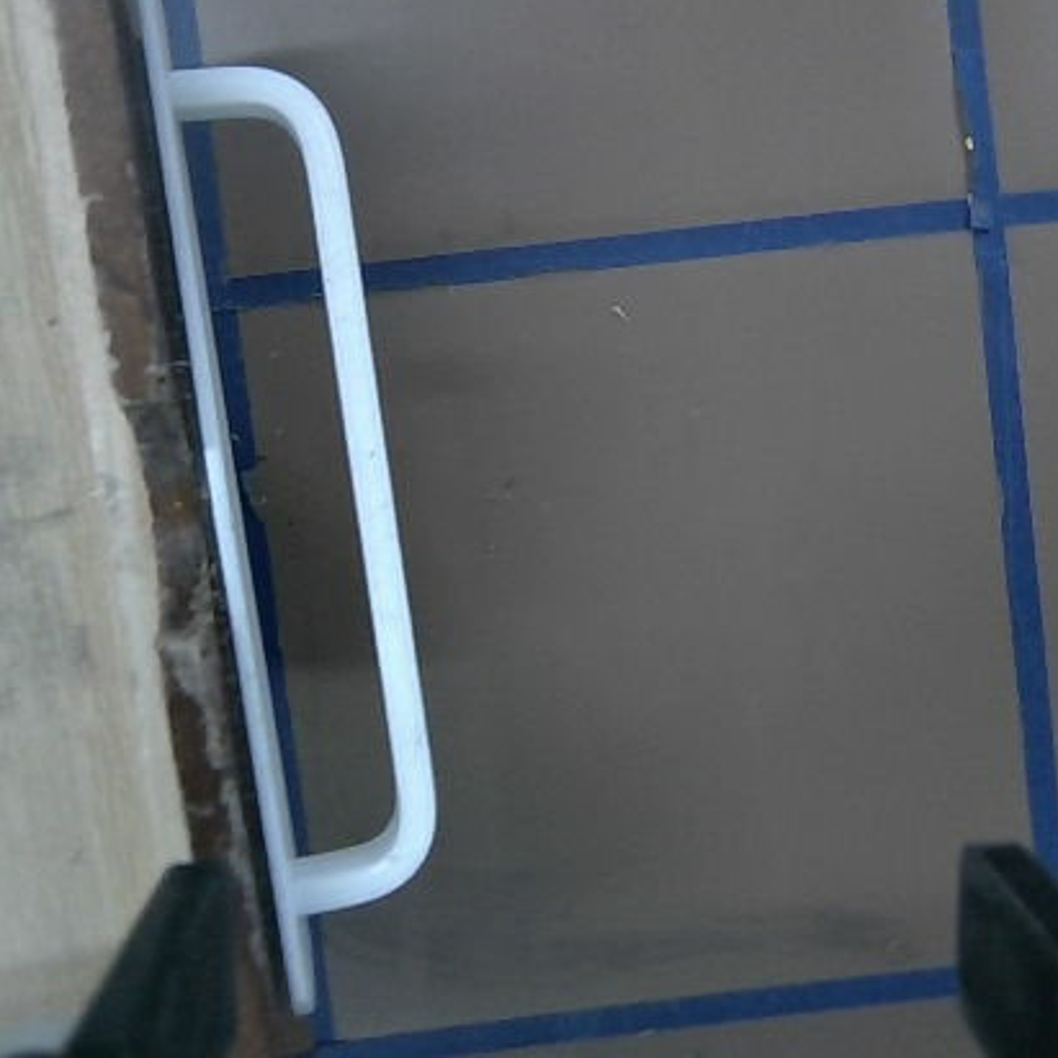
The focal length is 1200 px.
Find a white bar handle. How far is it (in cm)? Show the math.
Pixel: (335, 879)
Opposite edges: (211, 490), (386, 465)
Size in pixels = √((386 − 211)² + (490 − 465)²) = 177 px
Real size ≈ 3.4 cm
Depth = focal length × real size / size in pixels = 1200 × 3.4 / 177 = 23.1 cm
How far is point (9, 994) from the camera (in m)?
0.265
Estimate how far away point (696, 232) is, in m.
0.366
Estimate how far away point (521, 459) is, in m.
0.369
